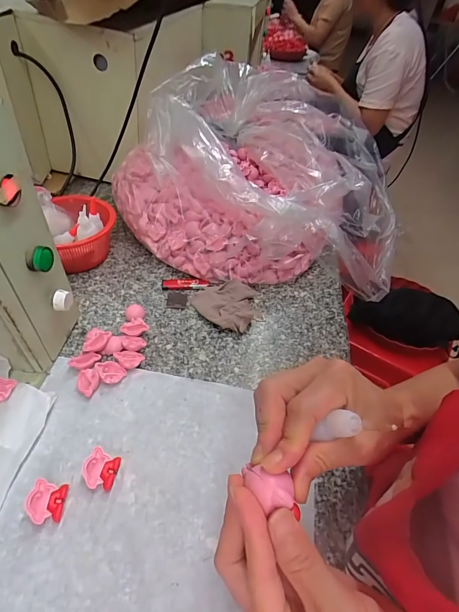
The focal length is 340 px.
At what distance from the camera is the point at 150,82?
3.248ft

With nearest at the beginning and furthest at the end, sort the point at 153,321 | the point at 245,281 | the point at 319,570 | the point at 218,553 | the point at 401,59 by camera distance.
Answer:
the point at 319,570
the point at 218,553
the point at 153,321
the point at 245,281
the point at 401,59

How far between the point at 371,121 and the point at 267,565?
1319 millimetres

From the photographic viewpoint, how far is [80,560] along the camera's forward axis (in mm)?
305

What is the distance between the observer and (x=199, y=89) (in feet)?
2.305

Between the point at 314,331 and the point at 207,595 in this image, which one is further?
the point at 314,331

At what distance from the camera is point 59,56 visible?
0.605 meters

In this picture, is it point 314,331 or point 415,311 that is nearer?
point 314,331

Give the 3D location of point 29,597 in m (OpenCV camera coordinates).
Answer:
(-0.167, 0.242, 0.287)

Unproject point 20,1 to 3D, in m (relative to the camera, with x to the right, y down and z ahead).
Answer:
(-0.406, -0.590, 0.670)

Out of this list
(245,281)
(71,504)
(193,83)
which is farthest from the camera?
(193,83)

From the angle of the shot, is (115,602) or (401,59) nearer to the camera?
(115,602)

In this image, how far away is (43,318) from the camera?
0.400 meters

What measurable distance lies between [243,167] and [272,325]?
0.410 meters

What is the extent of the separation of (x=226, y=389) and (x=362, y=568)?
24.1cm

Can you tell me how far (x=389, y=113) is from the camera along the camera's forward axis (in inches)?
46.07

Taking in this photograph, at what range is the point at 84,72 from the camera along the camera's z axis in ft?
2.073

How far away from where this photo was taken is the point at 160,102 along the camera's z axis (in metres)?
0.549

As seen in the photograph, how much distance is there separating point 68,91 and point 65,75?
0.098ft

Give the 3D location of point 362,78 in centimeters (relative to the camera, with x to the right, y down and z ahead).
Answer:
(45.3, -77.3, 117.0)

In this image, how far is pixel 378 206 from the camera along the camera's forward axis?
734 mm

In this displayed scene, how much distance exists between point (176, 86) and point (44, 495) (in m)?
0.663

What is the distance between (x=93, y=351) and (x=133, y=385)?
69mm
